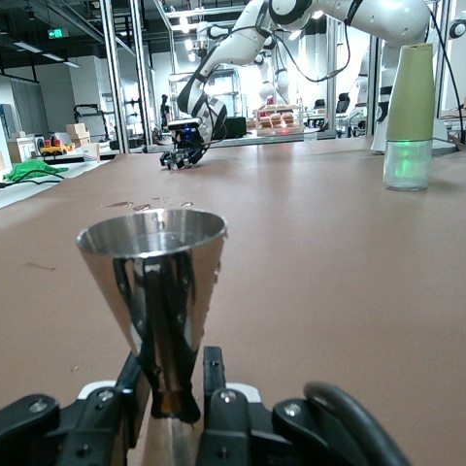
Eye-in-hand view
Tell me how long the pale green sleeve is, end to end. [inches] Just the number. 6
Order the pale green sleeve and the shiny metal cone cup by distance to the camera: which is closest? shiny metal cone cup
What is the direct line distance between the pale green sleeve located at (410, 107) and the shiny metal cone cup located at (151, 262) (inches)? Just the number. 26
